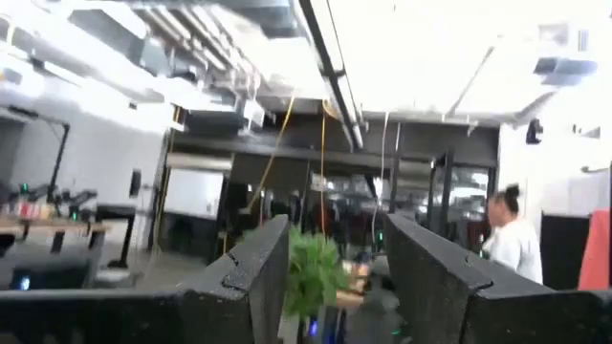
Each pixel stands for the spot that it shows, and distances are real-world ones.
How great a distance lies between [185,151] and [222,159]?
2.428ft

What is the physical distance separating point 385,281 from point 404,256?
0.424 metres

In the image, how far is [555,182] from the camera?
4403mm

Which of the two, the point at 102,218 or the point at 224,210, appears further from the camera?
the point at 224,210

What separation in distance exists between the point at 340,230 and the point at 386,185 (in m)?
1.072

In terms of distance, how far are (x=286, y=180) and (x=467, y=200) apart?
3023mm

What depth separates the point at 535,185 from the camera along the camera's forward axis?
454.2 cm

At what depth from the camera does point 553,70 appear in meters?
2.698

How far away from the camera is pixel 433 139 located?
5305 mm

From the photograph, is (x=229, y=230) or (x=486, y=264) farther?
(x=229, y=230)

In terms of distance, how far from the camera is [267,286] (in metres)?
0.071

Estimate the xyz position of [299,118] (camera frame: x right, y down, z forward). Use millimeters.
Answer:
(-169, -1027, 5667)

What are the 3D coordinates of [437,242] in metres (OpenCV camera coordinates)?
(0.034, 0.018, 0.081)

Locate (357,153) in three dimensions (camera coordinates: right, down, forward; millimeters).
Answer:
(835, -378, 5383)

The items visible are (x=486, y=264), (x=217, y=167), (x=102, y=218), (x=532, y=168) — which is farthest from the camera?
(x=217, y=167)

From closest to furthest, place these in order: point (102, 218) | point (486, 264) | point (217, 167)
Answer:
1. point (486, 264)
2. point (102, 218)
3. point (217, 167)

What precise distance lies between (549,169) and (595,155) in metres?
0.530

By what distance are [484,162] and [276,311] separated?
18.970ft

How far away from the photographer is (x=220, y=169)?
5523 millimetres

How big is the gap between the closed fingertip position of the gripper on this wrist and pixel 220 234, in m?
5.399

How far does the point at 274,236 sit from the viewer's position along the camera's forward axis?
0.278 feet

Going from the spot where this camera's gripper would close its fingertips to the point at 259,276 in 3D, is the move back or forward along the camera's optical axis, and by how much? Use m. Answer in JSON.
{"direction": "back", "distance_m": 0.045}

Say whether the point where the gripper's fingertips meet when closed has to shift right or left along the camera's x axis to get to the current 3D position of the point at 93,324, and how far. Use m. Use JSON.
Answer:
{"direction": "left", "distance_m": 0.035}

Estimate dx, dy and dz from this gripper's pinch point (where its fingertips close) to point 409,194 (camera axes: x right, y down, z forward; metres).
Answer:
(1.638, 0.297, 4.952)

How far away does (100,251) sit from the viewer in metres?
3.400

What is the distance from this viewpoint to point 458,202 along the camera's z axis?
5083 mm
